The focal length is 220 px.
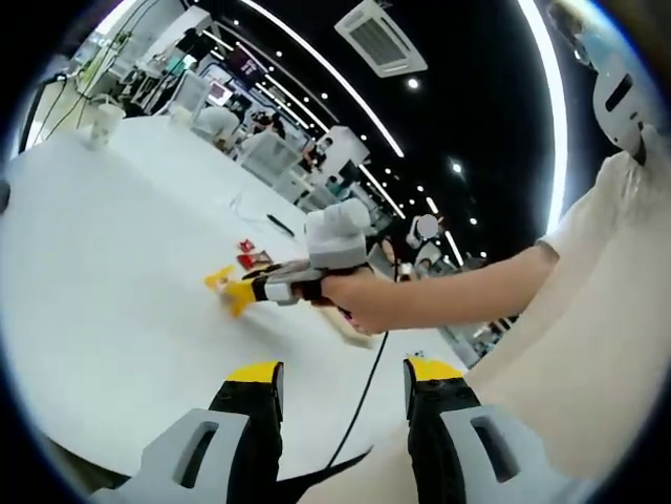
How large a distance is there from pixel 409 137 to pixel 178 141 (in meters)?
4.161

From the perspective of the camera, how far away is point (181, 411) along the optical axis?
0.123 metres

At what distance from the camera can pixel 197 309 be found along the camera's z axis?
0.235 metres

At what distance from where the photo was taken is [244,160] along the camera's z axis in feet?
5.654

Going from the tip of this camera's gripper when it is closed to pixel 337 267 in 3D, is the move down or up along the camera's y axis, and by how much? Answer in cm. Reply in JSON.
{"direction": "up", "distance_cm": 3.9}

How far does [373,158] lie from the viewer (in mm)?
5066

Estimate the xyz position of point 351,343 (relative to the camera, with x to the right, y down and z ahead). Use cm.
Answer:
(2.7, 19.8, 48.3)

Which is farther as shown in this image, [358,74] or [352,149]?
[352,149]

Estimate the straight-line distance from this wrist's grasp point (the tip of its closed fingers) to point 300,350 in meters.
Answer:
0.242

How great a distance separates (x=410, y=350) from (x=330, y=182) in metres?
3.742

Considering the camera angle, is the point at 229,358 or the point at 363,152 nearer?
the point at 229,358

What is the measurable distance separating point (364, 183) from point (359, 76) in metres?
2.675

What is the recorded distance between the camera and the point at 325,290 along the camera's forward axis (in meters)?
0.251

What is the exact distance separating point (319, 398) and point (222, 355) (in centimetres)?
15.0

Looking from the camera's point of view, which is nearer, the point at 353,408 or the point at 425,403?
the point at 425,403

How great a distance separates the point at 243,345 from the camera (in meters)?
0.253

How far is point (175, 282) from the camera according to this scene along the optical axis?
9.13 inches

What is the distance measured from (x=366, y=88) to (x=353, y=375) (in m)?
4.406

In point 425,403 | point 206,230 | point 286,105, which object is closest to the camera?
point 425,403

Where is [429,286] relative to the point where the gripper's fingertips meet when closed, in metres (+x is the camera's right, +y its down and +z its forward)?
(0.107, -0.017, 0.119)

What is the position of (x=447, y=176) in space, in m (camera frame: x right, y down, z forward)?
(2.155, -1.614, 3.901)

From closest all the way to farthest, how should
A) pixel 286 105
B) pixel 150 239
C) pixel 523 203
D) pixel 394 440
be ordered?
pixel 150 239, pixel 394 440, pixel 523 203, pixel 286 105

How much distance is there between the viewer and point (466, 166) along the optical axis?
322.2 centimetres

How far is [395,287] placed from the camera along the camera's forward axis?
0.247 metres

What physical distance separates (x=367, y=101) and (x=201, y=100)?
10.711 feet

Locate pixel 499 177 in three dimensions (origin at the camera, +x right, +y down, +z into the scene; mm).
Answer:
(2575, -1279, 2745)

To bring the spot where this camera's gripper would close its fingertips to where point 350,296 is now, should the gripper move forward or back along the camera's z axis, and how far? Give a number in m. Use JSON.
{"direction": "forward", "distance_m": 0.122}
